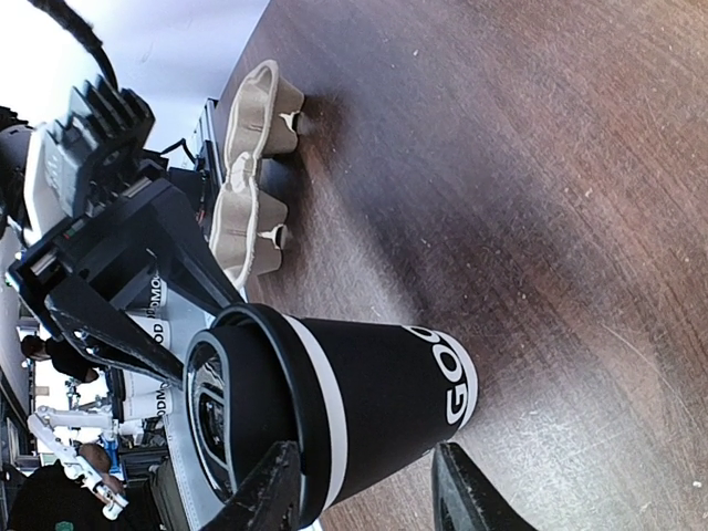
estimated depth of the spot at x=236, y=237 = 36.1 centimetres
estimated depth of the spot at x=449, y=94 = 20.1 centimetres
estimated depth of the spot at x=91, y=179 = 10.0 centimetres
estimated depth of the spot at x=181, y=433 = 59.3 centimetres
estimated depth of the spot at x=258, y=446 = 10.1 centimetres
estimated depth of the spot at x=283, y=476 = 8.0 centimetres
